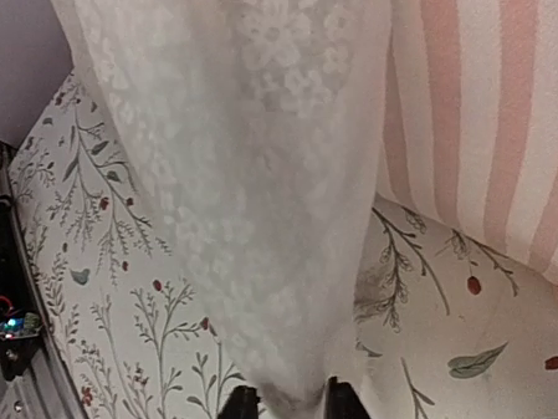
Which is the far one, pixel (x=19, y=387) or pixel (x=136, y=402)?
Pixel (x=19, y=387).
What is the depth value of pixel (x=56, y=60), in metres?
0.464 m.
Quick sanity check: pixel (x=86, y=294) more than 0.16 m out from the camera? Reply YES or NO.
YES.
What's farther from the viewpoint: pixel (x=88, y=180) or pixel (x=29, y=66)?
Pixel (x=29, y=66).
